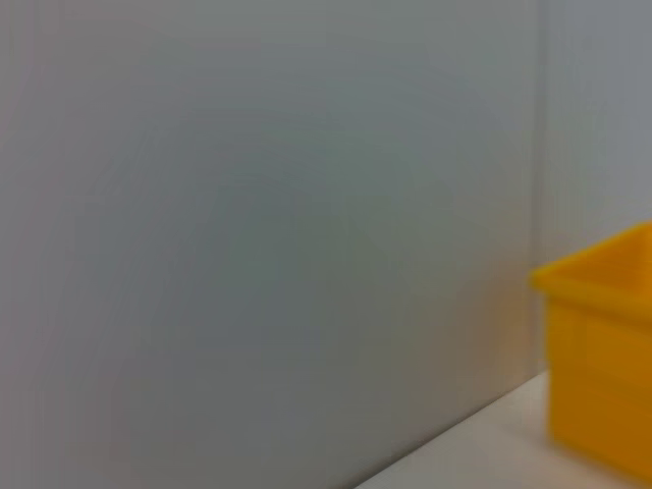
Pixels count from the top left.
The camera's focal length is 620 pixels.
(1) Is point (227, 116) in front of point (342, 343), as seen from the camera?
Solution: Yes.
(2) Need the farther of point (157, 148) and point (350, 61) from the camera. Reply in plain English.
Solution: That would be point (350, 61).
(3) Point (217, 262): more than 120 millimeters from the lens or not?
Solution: Yes.
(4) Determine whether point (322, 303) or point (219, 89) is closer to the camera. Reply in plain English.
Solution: Point (219, 89) is in front.
